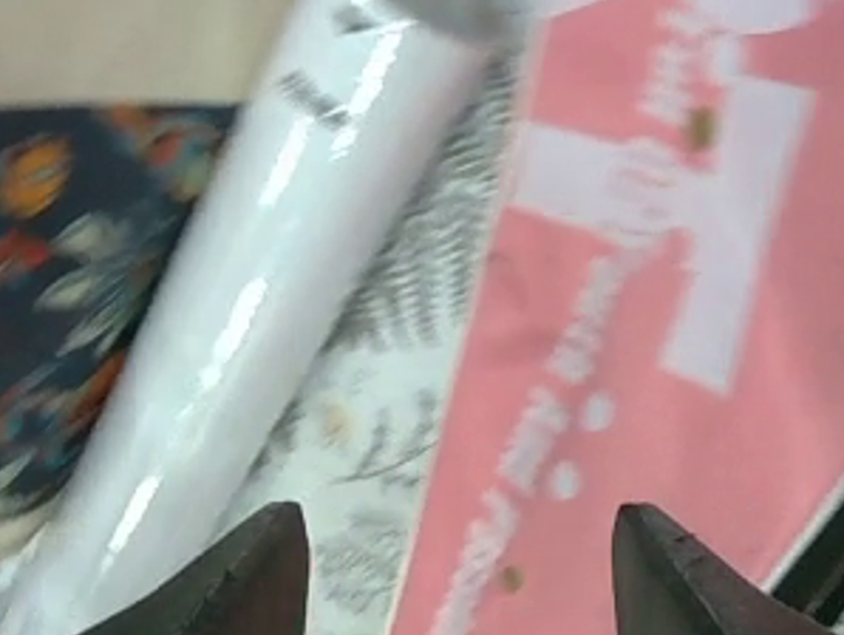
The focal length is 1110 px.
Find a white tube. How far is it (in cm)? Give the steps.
Location: (259, 262)
Edge pixels: (155, 300), (304, 376)
Size in the image = sqrt((304 - 155)^2 + (376 - 300)^2) = 167 px
Real size: about 6.1 cm
Distance from the camera = focal length * real size / size in the image = 1110 * 6.1 / 167 = 40.5 cm
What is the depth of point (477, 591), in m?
0.37
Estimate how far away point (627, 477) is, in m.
0.32
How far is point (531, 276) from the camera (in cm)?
35.0
